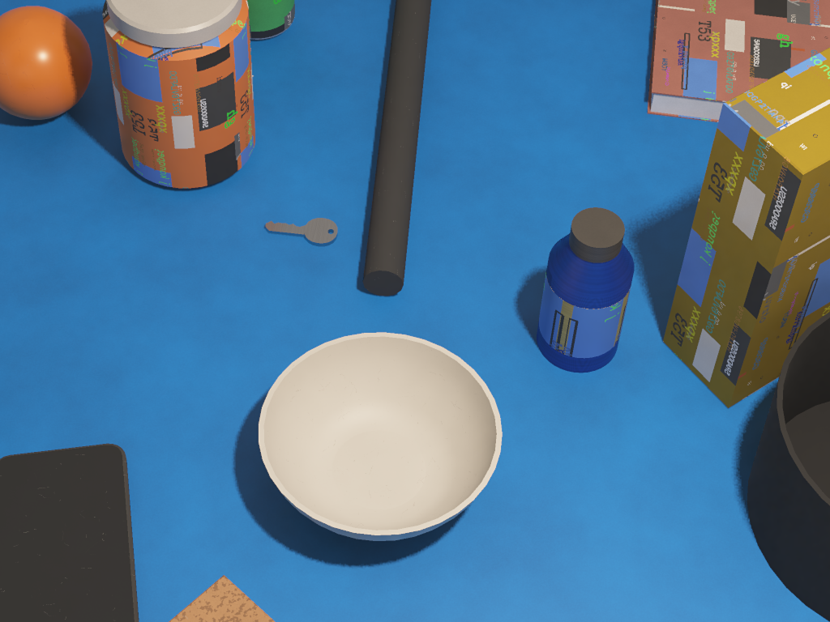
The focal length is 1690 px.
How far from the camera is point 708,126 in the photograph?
3.747 feet

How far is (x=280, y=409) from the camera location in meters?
0.948

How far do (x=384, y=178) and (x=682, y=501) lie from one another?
281mm

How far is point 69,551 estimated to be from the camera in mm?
915

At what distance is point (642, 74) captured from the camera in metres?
1.171

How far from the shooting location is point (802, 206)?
864mm

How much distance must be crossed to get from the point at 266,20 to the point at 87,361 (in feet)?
0.963

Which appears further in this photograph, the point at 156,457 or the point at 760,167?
the point at 156,457

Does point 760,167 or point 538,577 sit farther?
point 538,577

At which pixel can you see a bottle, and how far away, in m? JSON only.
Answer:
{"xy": [585, 293], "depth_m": 0.954}

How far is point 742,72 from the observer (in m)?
1.146

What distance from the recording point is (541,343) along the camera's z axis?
1.015m

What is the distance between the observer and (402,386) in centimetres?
97.9

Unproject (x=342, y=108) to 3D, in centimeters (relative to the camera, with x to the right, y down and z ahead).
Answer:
(-4.9, -13.7, 114.0)

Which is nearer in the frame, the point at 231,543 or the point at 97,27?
the point at 231,543

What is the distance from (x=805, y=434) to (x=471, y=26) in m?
0.393

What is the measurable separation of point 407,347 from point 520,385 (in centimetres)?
7.9

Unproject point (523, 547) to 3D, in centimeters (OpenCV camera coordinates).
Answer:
(6.0, 13.1, 93.6)

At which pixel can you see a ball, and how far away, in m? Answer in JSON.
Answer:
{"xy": [41, 62], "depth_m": 1.070}
